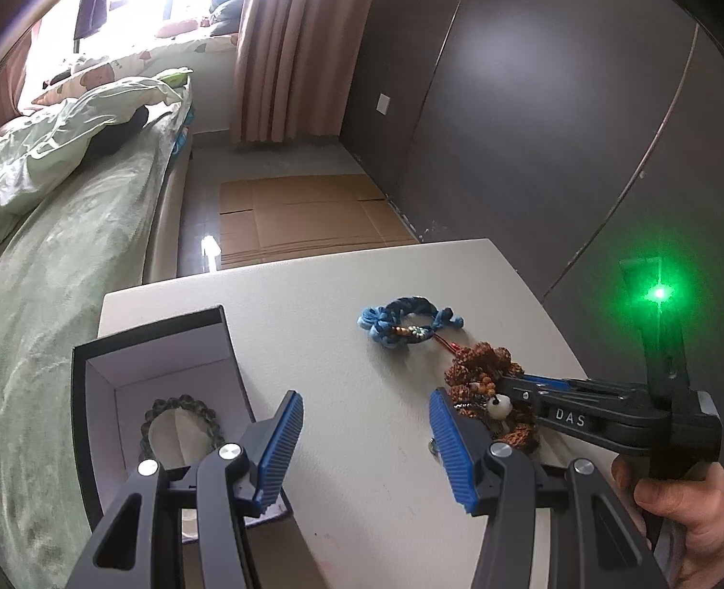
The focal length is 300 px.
| the point at [315, 196] distance to camera (meters) | 1.16 |
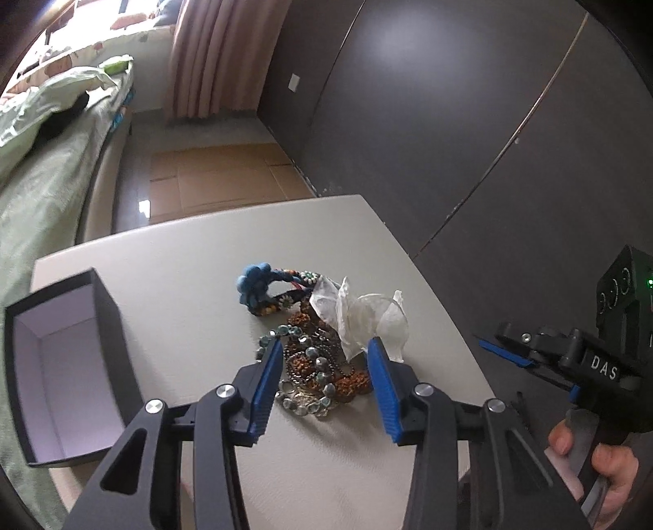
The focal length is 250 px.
| the point at [249, 160] distance to camera (meters) | 1.06 |
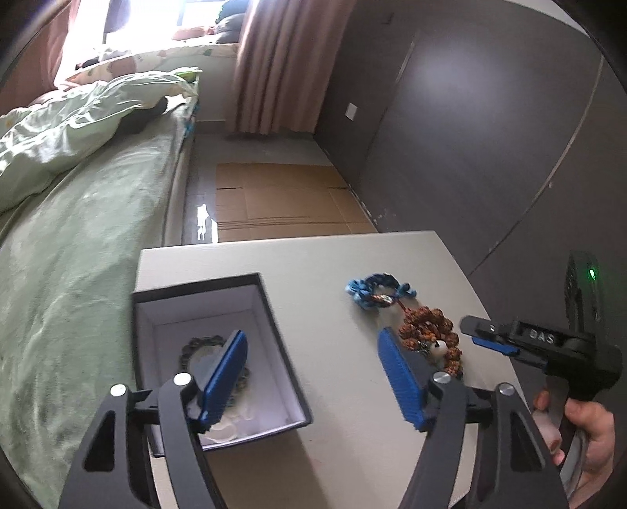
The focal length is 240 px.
| the point at [151, 192] distance to camera (meters) | 0.32 |
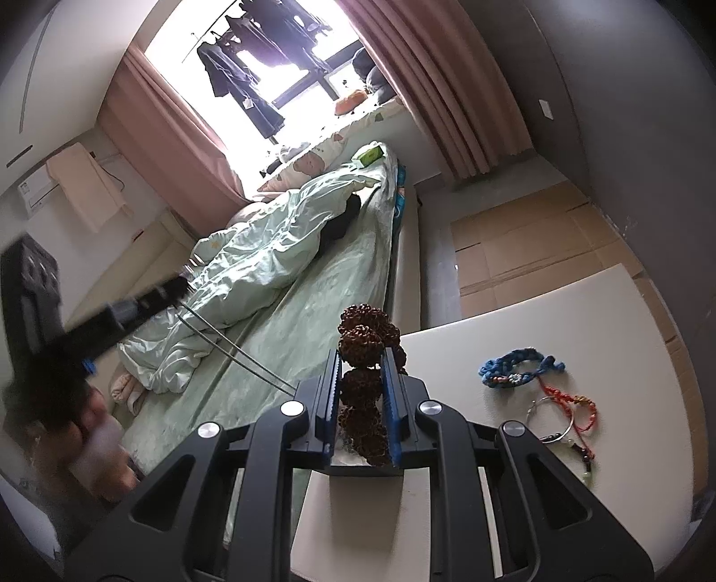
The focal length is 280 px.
| the point at [233, 120] distance to camera (meters) | 2.01 |
